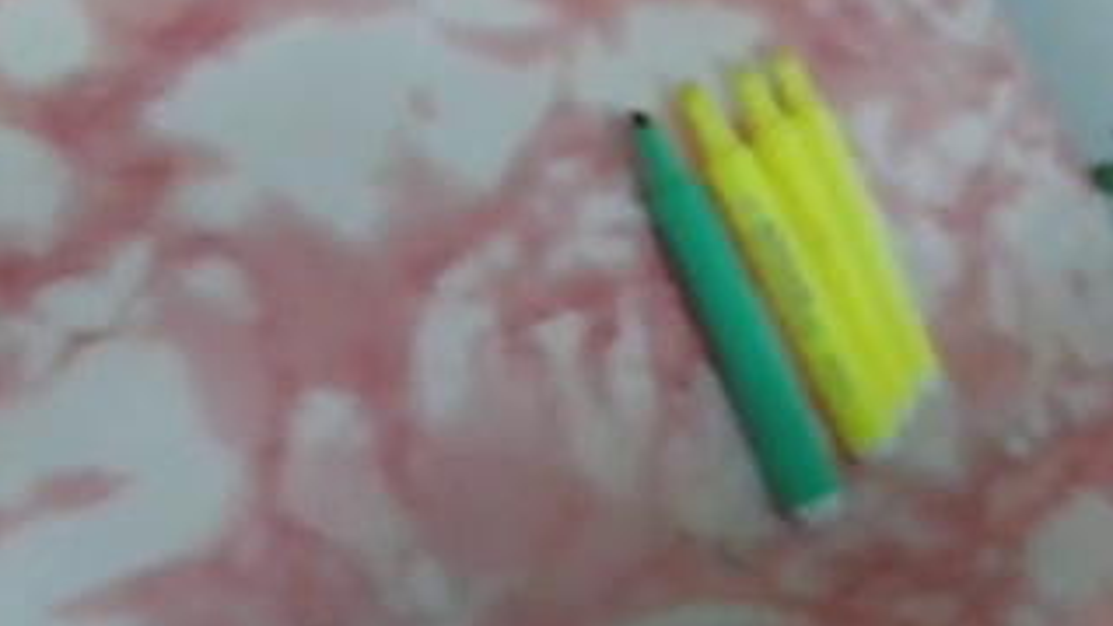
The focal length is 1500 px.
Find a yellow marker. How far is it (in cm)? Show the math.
Position in the image: (866, 225)
Edges: (786, 53), (931, 379)
Apparent size = √((931 - 786)² + (379 - 53)²) = 357 px
Actual size ≈ 11.5 cm
Depth = focal length · actual size / apparent size = 1500 · 11.5 / 357 = 48.3 cm
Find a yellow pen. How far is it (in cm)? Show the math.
Position in the image: (733, 166)
Edges: (689, 88), (873, 446)
Apparent size = √((873 - 689)² + (446 - 88)²) = 403 px
Actual size ≈ 11.7 cm
Depth = focal length · actual size / apparent size = 1500 · 11.7 / 403 = 43.5 cm
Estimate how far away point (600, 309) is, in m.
0.38
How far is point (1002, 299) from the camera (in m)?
0.54
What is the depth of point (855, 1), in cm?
54.0
